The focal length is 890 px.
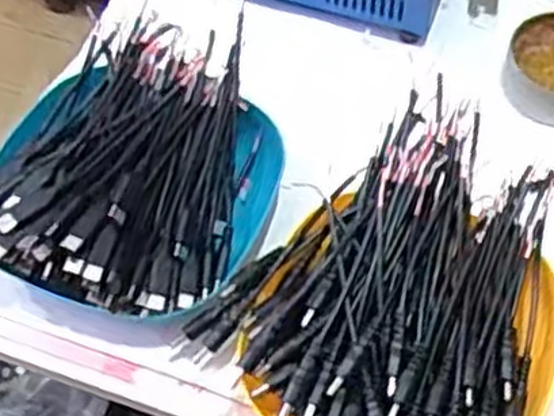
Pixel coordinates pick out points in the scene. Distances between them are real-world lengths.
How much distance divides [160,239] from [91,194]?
0.124 feet

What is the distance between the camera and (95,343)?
0.439 meters

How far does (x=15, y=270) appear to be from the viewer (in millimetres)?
421

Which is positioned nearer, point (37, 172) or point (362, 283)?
point (362, 283)

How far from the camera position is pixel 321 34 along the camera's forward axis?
52.3 centimetres

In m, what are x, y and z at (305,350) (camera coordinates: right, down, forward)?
(0.012, 0.062, 0.386)

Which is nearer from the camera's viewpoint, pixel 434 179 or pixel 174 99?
pixel 434 179

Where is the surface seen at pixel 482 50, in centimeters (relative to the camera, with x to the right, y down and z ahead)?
(12.4, -9.4, 53.0)

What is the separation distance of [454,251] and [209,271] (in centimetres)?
11.9

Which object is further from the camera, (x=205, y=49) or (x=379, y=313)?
(x=205, y=49)

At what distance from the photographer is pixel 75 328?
443 mm

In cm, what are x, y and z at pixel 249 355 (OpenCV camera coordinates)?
(-1.2, 6.5, 38.9)

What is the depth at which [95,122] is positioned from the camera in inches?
17.86

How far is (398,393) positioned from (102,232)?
0.501ft

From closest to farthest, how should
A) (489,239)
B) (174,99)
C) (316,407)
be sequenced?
(316,407), (489,239), (174,99)

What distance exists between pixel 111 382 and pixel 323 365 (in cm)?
10.8

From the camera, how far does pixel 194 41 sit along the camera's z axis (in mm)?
481

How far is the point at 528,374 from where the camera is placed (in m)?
0.398

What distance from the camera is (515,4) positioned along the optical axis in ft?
1.803

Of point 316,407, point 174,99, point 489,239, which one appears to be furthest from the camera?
point 174,99

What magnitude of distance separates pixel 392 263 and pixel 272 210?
9.0 centimetres

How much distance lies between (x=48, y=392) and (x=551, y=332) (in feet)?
1.287

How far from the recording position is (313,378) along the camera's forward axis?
0.378m
